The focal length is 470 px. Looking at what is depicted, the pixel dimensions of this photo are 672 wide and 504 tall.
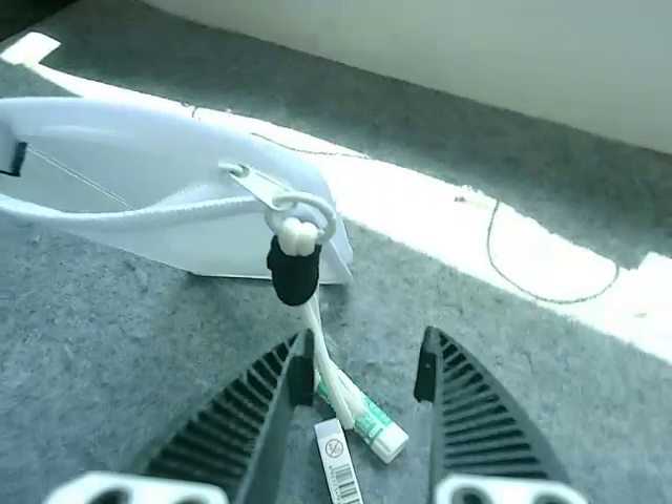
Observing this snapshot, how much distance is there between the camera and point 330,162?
425mm

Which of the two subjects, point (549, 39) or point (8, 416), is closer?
point (8, 416)

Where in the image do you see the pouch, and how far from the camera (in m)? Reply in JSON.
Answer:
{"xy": [159, 188], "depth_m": 0.183}

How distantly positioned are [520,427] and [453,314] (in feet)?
0.788

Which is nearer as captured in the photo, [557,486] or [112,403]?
[557,486]

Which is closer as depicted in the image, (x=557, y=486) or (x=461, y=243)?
(x=557, y=486)

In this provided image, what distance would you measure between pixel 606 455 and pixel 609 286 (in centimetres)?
11.9

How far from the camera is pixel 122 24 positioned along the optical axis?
1.926ft

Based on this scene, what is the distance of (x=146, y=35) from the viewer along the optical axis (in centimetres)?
56.9

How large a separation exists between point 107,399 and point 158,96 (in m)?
0.325

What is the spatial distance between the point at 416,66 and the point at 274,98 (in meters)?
0.148

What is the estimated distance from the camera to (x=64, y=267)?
1.199ft

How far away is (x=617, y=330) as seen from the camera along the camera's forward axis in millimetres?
315

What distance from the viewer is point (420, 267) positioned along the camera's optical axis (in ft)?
1.156

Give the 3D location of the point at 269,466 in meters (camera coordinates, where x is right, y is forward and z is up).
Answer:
(-0.015, 0.092, -0.041)

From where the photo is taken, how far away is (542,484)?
7.6 centimetres

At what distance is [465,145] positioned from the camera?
432mm

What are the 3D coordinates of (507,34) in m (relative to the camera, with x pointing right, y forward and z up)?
(0.138, 0.412, 0.190)
